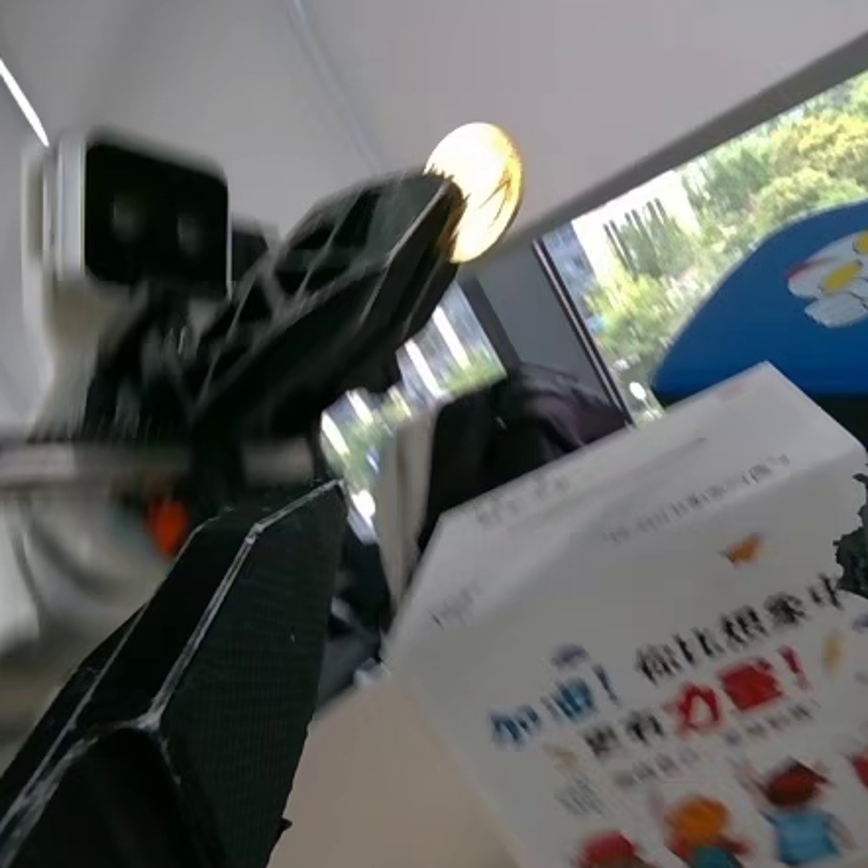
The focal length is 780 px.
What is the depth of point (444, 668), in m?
0.262
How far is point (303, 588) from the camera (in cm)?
8.5
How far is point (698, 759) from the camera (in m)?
0.253
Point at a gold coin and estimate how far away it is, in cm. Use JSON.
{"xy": [480, 158], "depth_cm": 13.2}
